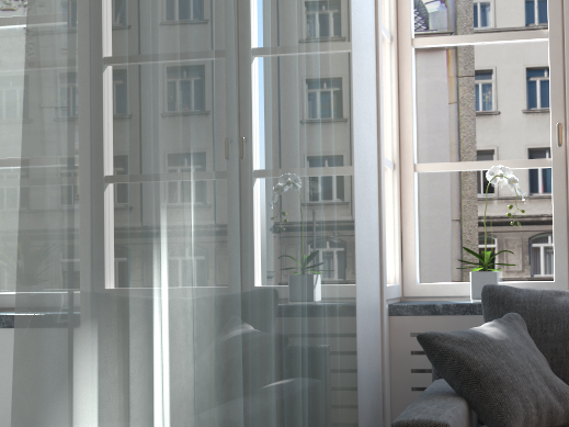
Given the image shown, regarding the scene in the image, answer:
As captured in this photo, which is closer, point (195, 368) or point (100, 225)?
point (100, 225)

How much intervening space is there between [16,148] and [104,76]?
267 millimetres

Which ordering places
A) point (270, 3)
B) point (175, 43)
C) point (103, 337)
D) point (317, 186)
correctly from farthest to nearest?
point (317, 186) → point (270, 3) → point (175, 43) → point (103, 337)

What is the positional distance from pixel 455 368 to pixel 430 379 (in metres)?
0.80

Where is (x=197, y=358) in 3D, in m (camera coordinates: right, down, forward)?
(-0.15, 0.26, 1.74)

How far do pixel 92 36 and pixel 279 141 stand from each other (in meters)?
0.94

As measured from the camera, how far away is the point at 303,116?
2518 mm

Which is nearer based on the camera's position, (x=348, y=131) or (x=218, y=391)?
(x=218, y=391)

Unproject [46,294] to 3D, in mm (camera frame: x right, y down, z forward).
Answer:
(-294, 102, 1240)

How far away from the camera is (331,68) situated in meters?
2.86

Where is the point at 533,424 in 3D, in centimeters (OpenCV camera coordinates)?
(74, 63, 281)

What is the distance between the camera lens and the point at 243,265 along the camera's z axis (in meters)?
2.01

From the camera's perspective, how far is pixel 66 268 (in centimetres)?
129

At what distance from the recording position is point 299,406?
2395 mm

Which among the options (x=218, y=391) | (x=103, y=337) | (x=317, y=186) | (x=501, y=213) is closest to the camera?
(x=103, y=337)

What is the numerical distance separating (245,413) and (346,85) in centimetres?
139

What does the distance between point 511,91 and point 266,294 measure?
6020cm

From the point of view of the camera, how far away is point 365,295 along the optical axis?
3272mm

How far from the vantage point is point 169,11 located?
1.66 meters

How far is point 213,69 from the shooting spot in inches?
73.4

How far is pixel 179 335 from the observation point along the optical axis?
5.43 ft

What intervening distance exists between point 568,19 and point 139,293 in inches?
115

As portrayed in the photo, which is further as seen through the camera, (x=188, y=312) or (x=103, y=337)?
(x=188, y=312)
